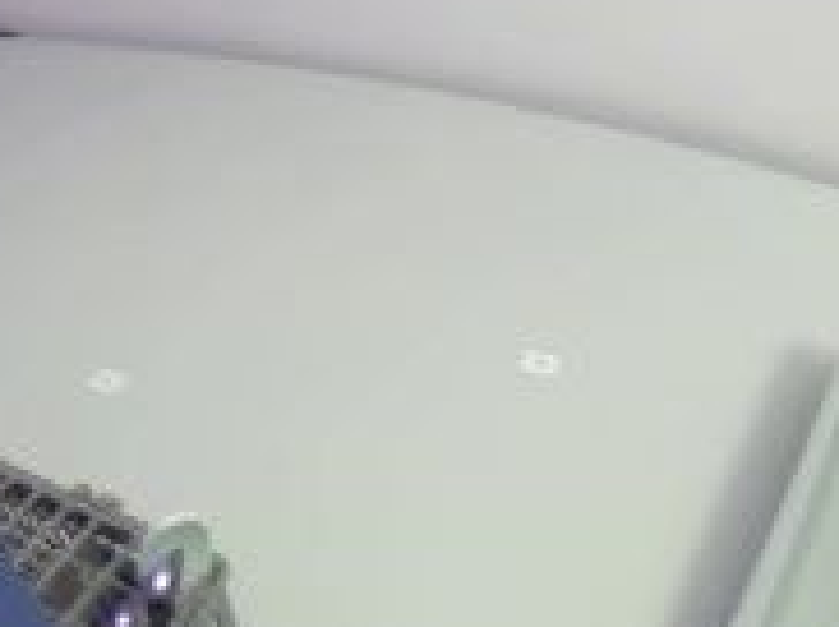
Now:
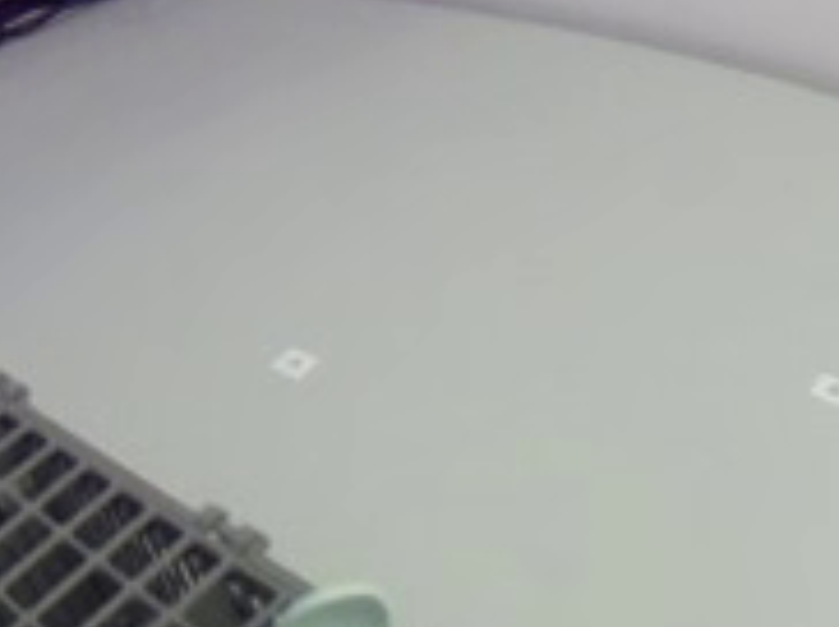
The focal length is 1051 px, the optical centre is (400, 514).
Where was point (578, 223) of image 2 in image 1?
[327, 245]
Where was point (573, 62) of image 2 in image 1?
[321, 100]
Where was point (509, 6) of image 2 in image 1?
[264, 52]
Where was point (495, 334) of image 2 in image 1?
[265, 343]
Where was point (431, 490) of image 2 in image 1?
[224, 470]
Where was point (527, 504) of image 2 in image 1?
[300, 473]
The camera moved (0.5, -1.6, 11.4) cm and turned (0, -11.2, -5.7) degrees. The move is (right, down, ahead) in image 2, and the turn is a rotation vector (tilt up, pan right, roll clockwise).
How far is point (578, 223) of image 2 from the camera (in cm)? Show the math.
Match in image 1: (327, 245)
Lens distortion: too large to triangulate
Depth by eye ≈ 51.1 cm
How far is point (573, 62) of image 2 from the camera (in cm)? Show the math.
Match in image 1: (321, 100)
Lens distortion: too large to triangulate
Depth by eye ≈ 64.4 cm
